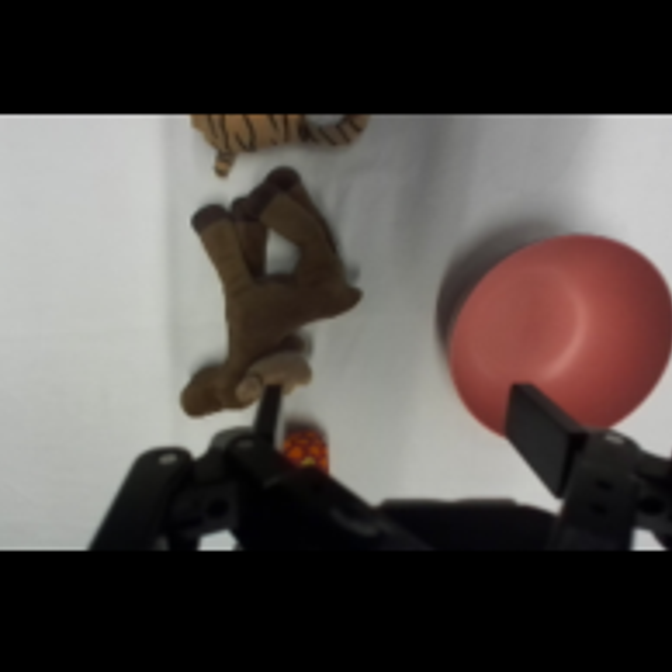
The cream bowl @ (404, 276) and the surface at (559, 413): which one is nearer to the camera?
Not in the image
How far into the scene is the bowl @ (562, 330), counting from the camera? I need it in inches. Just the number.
15
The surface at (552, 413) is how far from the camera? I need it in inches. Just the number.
5
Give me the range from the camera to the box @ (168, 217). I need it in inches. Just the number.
No box visible
